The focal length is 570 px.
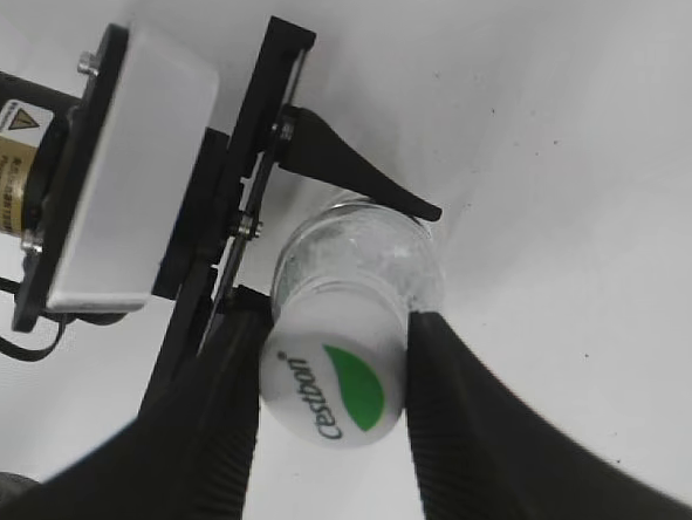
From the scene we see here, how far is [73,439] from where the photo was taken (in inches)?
13.34

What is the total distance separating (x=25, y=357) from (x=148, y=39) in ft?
0.623

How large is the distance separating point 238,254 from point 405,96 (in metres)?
0.121

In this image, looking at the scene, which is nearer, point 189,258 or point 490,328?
point 189,258

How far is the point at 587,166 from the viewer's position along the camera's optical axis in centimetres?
28.3

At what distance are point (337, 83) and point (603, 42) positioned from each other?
12.8cm

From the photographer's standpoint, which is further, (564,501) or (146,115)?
(146,115)

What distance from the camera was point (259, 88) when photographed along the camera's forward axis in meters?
0.210

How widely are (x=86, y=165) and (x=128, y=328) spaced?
0.677 ft

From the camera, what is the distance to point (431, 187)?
0.292 meters

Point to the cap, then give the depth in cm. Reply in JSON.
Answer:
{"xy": [336, 387], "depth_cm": 11.5}

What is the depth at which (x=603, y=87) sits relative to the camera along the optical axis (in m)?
0.275

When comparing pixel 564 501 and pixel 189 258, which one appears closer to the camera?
pixel 564 501

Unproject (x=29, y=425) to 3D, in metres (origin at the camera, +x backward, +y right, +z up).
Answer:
(-0.340, -0.184, -0.096)

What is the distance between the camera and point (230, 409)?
93 mm

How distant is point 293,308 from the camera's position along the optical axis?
12.0 centimetres

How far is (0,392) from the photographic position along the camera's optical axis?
33.8 cm

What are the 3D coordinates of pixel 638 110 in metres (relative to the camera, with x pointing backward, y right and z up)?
(-0.276, 0.140, 0.072)
